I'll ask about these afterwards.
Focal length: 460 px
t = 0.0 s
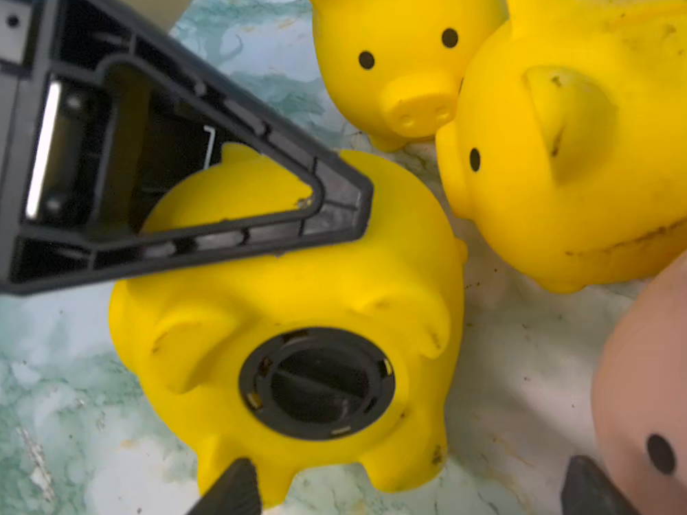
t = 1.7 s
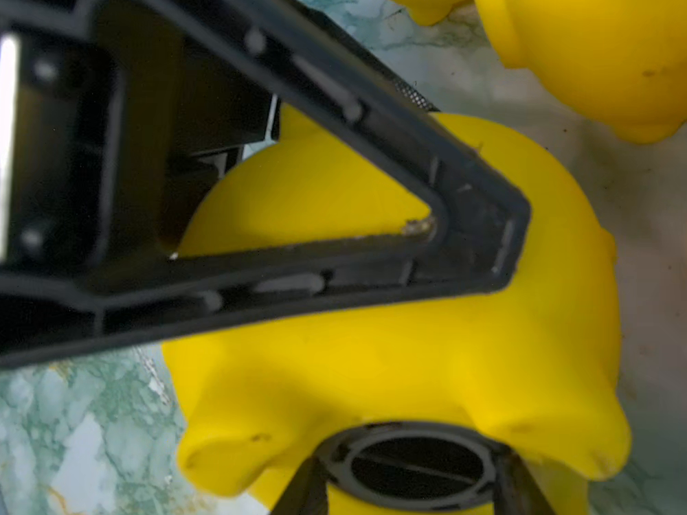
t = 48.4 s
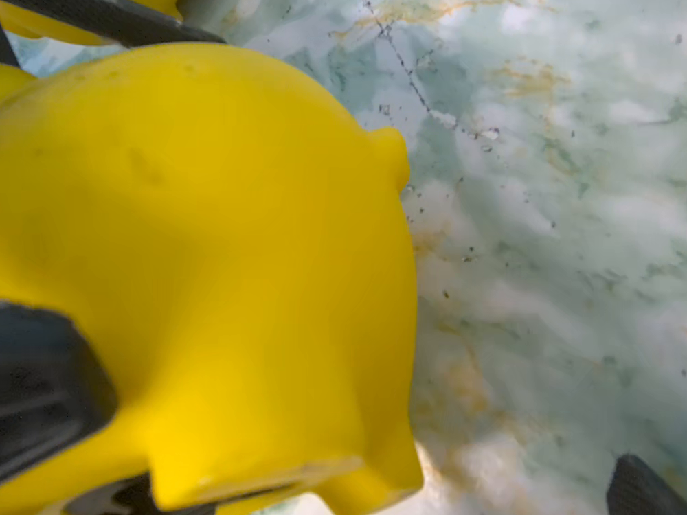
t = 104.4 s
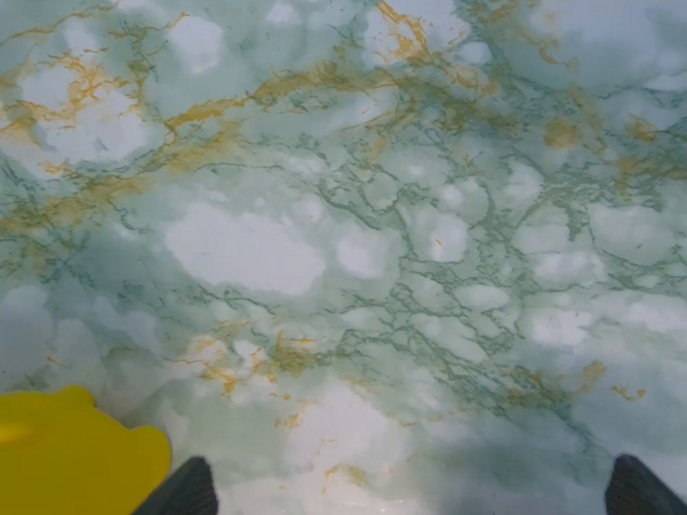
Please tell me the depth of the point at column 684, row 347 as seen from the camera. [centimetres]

19

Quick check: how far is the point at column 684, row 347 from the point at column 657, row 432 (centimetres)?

4

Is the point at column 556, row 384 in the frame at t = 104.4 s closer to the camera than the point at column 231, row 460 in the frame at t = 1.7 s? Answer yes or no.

no

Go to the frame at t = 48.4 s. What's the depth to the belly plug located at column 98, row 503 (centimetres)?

8

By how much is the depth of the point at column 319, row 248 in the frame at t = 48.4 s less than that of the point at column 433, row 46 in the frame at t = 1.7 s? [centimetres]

14

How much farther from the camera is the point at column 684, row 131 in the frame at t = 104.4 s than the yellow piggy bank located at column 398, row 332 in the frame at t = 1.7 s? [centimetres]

11

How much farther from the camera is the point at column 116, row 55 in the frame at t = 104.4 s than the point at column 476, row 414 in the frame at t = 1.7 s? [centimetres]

18

